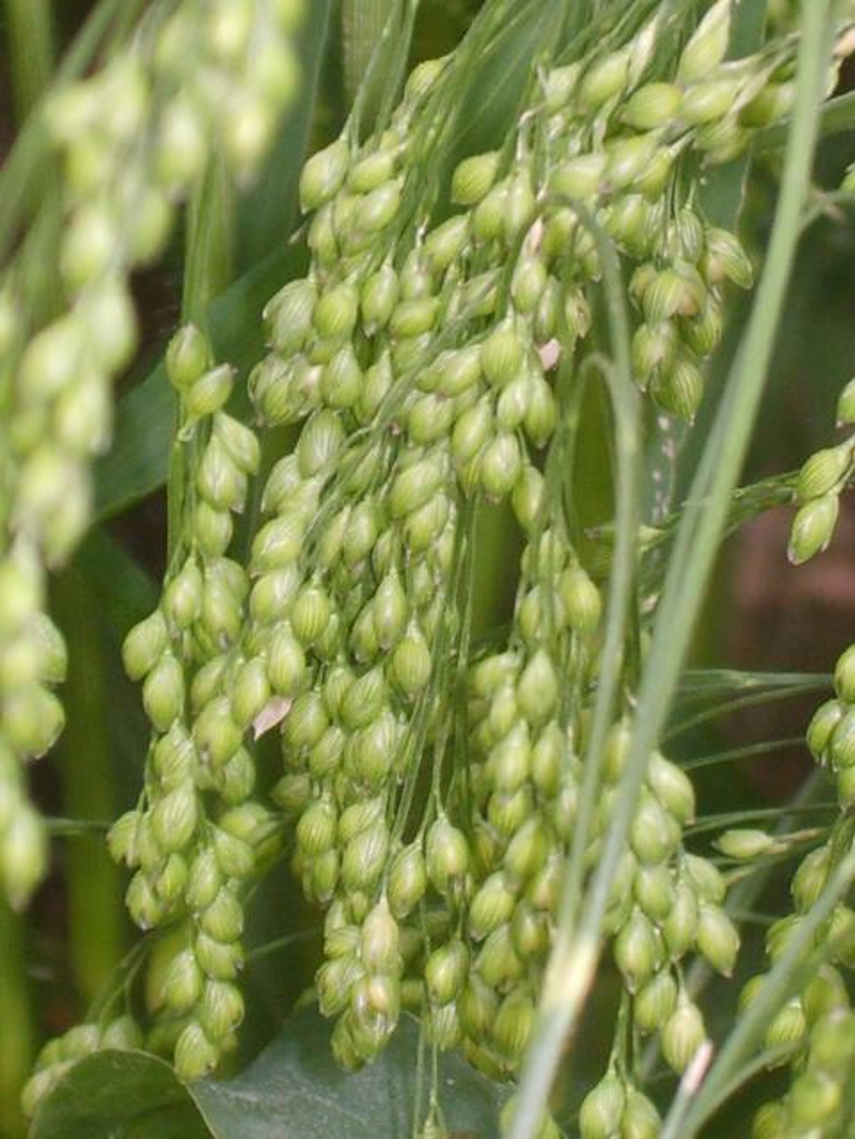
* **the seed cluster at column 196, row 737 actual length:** 0.050 m
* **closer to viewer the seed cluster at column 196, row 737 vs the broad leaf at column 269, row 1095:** the seed cluster
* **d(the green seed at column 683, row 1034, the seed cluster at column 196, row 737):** 0.038 m
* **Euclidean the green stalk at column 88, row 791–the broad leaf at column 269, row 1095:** 0.036 m
